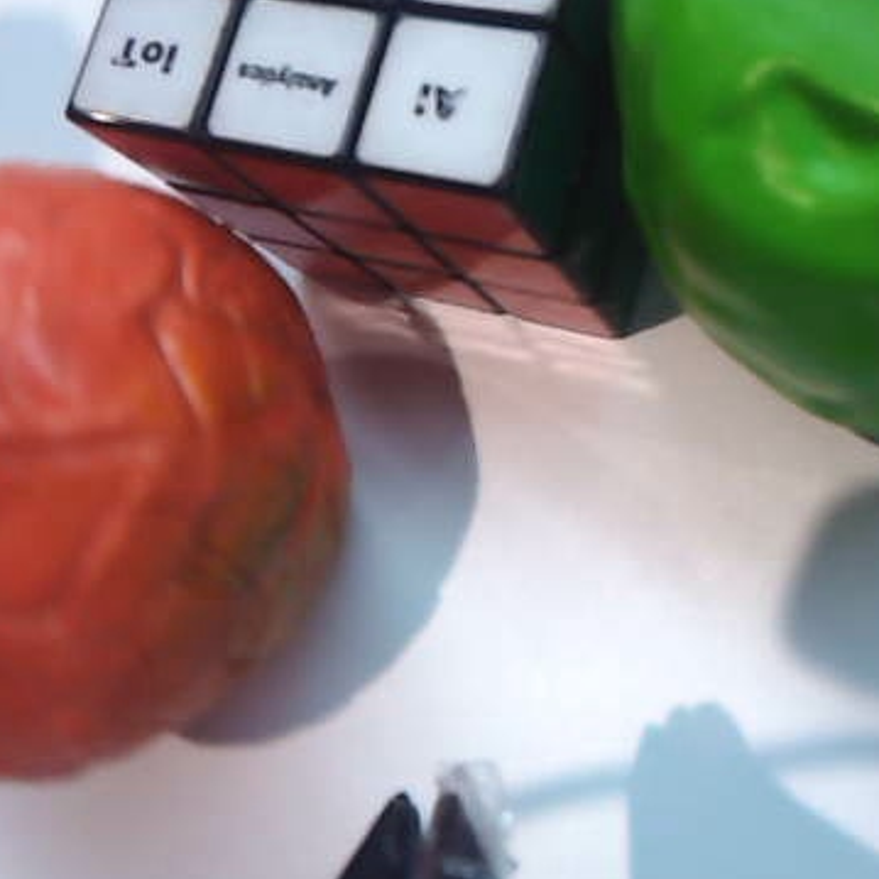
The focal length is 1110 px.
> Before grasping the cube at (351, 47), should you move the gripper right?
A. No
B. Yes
A.
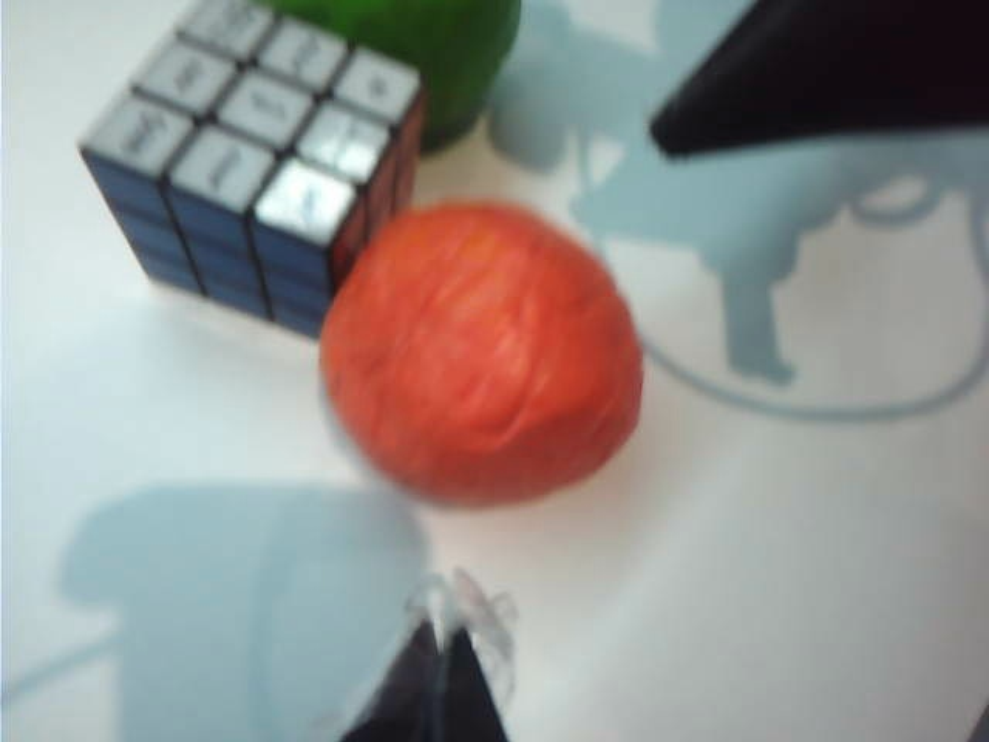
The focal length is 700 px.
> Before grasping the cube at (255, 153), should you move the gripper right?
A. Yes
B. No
B.
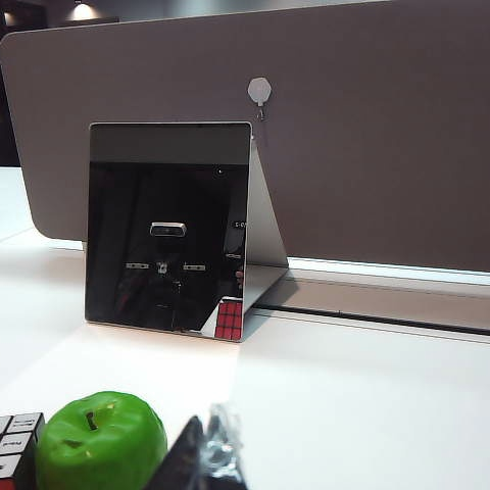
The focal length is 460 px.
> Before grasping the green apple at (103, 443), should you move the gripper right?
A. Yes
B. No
B.
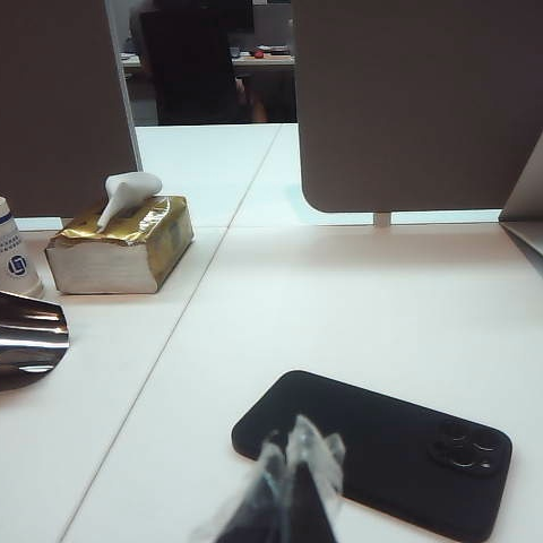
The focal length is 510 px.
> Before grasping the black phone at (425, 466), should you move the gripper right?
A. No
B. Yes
B.
